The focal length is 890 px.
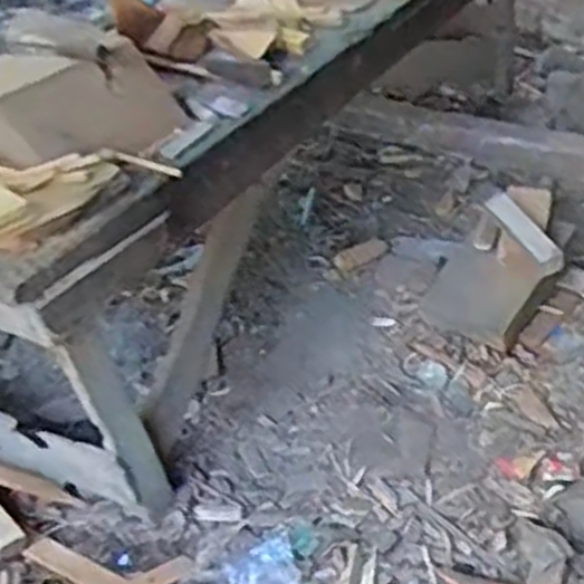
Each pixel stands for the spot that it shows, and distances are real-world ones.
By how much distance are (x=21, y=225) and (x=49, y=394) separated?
2.327 feet

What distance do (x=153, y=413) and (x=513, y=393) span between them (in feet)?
2.640

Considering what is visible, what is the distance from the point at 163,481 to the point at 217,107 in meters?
0.812

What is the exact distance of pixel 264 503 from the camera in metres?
1.850

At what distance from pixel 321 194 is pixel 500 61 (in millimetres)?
786

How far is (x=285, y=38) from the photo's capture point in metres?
2.052

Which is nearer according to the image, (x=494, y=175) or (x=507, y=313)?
(x=507, y=313)

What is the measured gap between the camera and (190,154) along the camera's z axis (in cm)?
175.8

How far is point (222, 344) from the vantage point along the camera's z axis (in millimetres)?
2187

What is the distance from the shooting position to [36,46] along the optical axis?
1.756m

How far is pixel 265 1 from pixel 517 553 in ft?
4.666

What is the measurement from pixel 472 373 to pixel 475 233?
0.405 metres

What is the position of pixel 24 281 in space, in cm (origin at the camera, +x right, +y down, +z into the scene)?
(-41.7, -1.4, 149.6)

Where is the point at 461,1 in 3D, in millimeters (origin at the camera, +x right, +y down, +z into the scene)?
(536, -912, 2786)

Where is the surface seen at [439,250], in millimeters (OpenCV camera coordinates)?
(397, -112, 2365)

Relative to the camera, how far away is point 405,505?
1.809m

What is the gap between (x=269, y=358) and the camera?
2164 millimetres

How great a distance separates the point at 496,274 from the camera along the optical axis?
2.130m

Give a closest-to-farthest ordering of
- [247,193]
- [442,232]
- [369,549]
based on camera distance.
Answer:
[369,549] < [247,193] < [442,232]

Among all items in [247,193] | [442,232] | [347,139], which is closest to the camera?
[247,193]

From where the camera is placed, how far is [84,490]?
1858mm

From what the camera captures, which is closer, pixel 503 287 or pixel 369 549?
pixel 369 549

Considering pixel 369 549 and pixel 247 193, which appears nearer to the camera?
pixel 369 549
